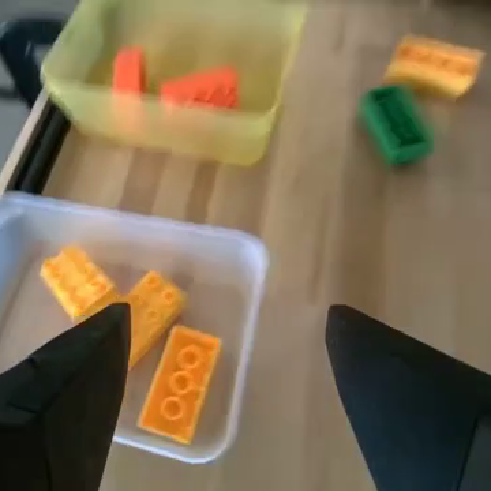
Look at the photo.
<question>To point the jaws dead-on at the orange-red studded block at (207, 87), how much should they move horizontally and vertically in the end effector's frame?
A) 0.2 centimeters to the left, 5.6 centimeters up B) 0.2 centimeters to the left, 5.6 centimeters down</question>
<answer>A</answer>
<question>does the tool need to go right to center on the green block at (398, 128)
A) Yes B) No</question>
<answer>A</answer>
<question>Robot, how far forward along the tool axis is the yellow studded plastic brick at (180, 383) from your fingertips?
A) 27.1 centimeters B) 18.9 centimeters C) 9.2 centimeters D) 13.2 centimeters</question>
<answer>D</answer>
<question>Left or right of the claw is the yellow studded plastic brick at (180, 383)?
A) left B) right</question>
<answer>A</answer>
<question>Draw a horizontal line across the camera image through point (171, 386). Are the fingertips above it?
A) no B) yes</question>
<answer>B</answer>
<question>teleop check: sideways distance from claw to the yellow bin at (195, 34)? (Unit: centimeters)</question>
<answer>1.2 centimeters to the left</answer>
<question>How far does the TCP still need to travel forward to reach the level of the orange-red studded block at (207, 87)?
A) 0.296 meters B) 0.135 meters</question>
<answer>A</answer>
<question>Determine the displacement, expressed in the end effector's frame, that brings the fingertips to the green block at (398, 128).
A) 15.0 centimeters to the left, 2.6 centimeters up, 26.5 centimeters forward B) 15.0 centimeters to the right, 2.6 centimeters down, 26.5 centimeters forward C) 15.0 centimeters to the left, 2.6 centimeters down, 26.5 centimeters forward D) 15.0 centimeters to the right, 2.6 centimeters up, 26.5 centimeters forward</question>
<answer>D</answer>
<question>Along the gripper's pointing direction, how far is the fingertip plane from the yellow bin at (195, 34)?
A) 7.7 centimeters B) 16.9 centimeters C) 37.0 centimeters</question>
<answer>C</answer>
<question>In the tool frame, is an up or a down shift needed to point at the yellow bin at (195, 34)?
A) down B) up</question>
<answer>B</answer>
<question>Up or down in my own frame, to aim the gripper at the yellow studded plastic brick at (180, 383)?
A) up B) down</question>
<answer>B</answer>
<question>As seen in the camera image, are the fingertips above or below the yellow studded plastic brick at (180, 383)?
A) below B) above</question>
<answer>B</answer>
